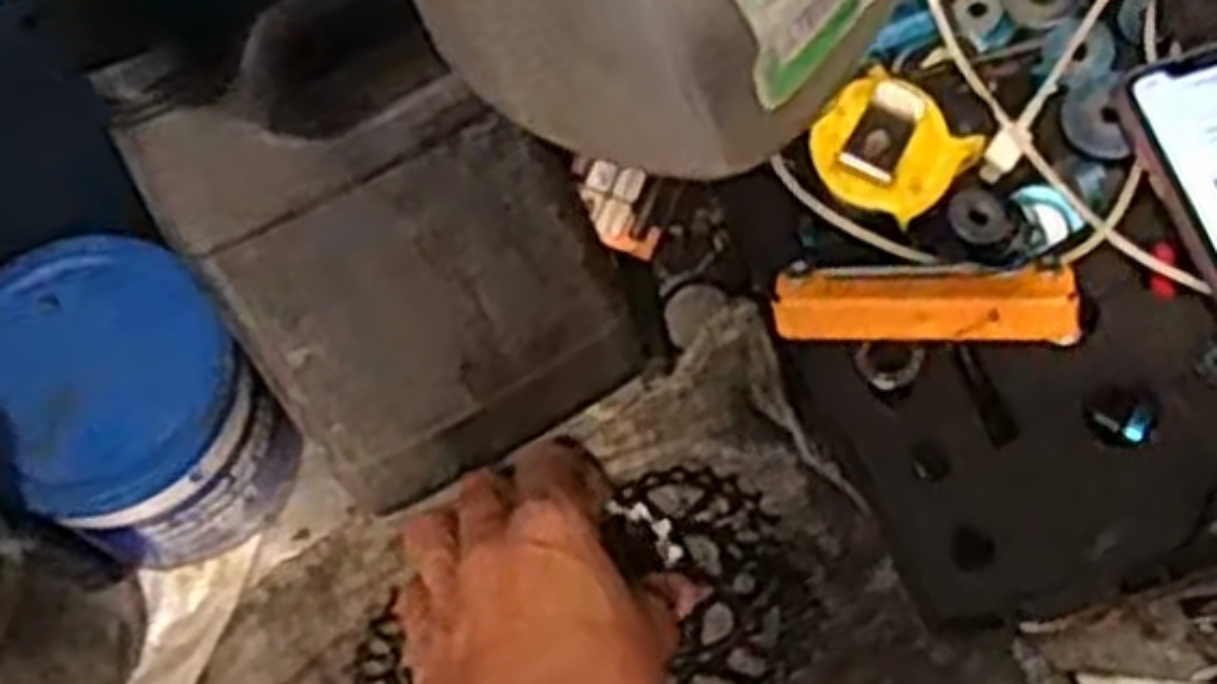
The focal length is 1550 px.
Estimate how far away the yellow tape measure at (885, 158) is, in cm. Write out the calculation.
Edge pixels: (828, 104), (945, 200)
Physical size ≈ 5.8 cm
Apparent size = √((945 − 828)² + (200 − 104)²) = 151 px
Depth = focal length × physical size / apparent size = 1550 × 5.8 / 151 = 59.5 cm
